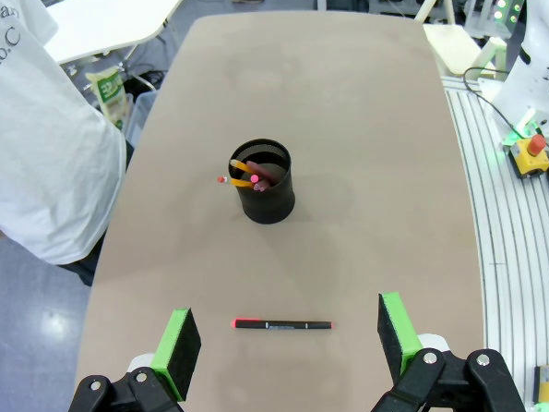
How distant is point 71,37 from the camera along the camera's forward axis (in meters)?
0.909

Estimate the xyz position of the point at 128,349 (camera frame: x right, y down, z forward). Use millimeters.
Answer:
(-216, 209, 430)

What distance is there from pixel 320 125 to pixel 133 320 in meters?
0.449

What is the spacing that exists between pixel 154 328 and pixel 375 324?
311 millimetres

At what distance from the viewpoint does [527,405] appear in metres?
0.415

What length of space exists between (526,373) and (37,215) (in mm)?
969

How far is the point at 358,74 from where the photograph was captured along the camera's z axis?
2.089 feet

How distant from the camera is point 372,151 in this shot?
1.788ft

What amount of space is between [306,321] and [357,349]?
0.078 metres

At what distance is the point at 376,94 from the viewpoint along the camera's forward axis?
0.606 metres

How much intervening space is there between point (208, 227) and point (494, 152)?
0.666 meters

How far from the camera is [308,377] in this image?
39.3 cm

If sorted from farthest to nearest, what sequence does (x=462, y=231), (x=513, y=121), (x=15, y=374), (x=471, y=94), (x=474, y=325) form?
(x=15, y=374) → (x=471, y=94) → (x=513, y=121) → (x=462, y=231) → (x=474, y=325)

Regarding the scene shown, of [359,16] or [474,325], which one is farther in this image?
[359,16]

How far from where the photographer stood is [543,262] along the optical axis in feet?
1.772

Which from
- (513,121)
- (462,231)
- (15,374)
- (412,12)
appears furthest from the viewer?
(412,12)

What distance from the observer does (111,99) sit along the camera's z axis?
166.3cm

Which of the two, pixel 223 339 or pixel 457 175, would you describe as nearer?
pixel 223 339

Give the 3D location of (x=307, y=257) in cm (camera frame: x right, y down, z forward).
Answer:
(4.7, 7.3, 47.2)

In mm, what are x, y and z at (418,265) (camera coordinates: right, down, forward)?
(207, 85, 446)

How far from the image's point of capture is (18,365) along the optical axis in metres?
1.308

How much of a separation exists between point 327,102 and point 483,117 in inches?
17.80

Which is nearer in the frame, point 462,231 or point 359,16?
point 462,231
